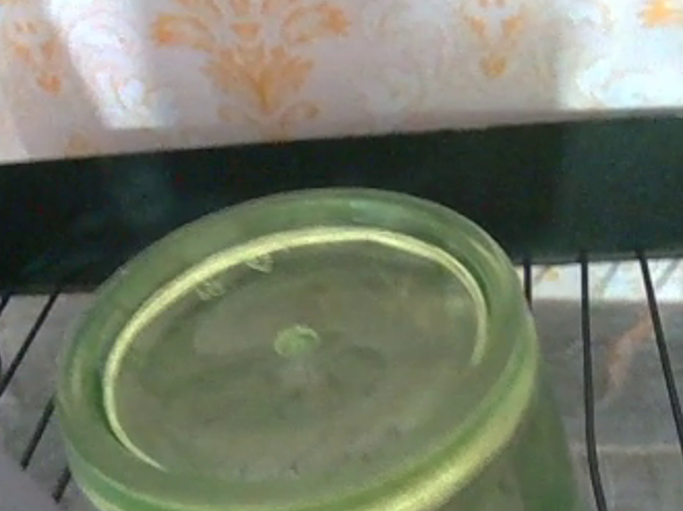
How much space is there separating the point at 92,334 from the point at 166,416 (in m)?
0.017

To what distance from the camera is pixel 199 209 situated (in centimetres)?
25.8

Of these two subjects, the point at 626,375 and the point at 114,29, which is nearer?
the point at 626,375

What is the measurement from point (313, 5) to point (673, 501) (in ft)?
0.542

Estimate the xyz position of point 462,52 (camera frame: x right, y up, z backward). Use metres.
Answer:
(0.035, 0.057, -0.232)

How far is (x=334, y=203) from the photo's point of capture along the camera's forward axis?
12.9cm

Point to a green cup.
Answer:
(321, 472)

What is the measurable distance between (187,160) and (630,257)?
13.8 cm

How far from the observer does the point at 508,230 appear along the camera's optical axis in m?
0.243

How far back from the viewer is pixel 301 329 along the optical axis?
118 mm

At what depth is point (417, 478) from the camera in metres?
0.098

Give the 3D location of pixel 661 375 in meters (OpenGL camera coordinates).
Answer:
(0.094, -0.035, -0.226)

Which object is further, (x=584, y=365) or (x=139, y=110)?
(x=139, y=110)

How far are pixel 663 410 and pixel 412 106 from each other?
11.5 centimetres

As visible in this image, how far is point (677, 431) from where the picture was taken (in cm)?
20.1

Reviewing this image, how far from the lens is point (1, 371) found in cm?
26.1

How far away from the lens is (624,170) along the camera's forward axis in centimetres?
22.8
